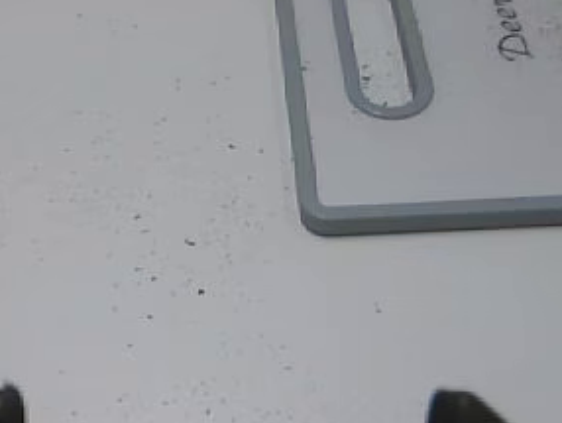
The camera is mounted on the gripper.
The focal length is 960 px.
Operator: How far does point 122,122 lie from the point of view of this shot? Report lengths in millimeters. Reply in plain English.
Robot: Measured from the camera, point 122,122 is 447 mm away.
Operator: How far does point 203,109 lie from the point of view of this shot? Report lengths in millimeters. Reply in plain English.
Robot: Measured from the camera, point 203,109 is 453 mm away.
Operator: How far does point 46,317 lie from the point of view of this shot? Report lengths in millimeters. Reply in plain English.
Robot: Measured from the camera, point 46,317 is 381 mm away.
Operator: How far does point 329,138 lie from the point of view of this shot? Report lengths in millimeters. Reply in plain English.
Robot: Measured from the camera, point 329,138 is 435 mm away.
